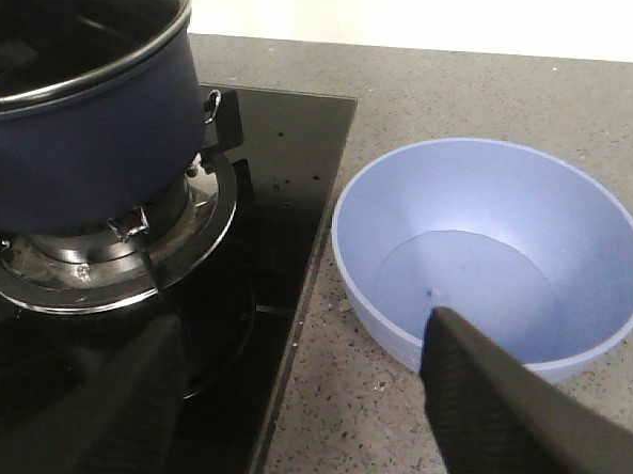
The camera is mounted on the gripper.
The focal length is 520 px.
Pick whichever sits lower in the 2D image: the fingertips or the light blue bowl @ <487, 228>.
the fingertips
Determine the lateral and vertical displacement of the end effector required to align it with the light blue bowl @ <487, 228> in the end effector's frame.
right: 117mm, down: 60mm
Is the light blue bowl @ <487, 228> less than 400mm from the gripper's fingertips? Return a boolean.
true
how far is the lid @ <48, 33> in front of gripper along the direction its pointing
174mm
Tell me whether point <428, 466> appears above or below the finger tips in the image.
below
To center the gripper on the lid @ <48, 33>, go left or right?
left
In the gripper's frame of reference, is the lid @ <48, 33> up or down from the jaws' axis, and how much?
up: 60mm
